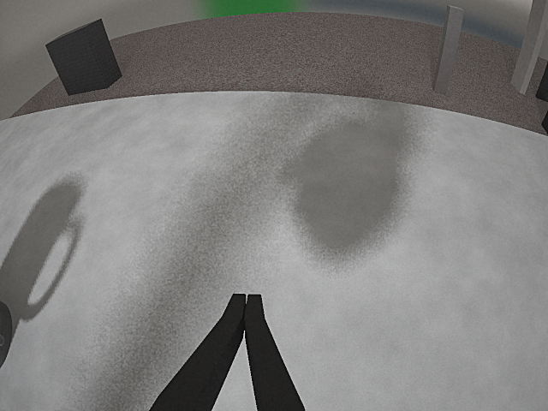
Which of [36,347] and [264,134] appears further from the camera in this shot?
[264,134]

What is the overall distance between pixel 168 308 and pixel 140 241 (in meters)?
0.070

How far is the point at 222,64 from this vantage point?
225.2cm

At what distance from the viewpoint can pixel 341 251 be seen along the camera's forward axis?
202mm

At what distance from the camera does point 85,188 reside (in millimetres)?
278

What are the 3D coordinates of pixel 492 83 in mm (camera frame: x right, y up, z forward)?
(1968, 1097, 1843)

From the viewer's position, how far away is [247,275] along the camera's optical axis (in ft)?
0.645

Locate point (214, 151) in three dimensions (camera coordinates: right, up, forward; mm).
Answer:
(-63, 57, 291)

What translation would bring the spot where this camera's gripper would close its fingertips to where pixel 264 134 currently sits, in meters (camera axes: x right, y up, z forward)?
(0.001, 0.121, 0.180)

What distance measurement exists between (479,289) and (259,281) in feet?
0.543

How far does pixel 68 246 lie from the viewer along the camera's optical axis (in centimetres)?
22.7

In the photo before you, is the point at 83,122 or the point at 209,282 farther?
the point at 83,122

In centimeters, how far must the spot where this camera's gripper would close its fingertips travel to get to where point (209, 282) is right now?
8.3

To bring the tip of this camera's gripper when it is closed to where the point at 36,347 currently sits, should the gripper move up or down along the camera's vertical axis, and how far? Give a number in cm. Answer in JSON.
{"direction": "down", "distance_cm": 7.7}

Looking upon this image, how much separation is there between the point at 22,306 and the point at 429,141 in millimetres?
454

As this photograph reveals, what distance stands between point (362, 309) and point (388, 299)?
20mm

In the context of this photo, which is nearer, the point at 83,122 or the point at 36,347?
the point at 36,347

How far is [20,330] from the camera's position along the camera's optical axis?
0.167m

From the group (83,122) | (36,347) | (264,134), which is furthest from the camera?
(83,122)

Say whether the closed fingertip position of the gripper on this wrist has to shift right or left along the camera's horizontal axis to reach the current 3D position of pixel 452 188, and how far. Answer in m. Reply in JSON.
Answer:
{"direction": "right", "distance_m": 0.179}

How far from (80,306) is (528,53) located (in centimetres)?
305.7

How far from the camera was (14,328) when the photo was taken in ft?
0.553

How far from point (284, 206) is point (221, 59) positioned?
8.383 ft

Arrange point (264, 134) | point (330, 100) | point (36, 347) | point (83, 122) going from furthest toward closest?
point (83, 122)
point (330, 100)
point (264, 134)
point (36, 347)

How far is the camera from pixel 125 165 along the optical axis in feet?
0.966

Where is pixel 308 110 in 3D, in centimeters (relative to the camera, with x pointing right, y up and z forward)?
(4.2, 11.5, 32.6)

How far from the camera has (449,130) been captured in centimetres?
28.5
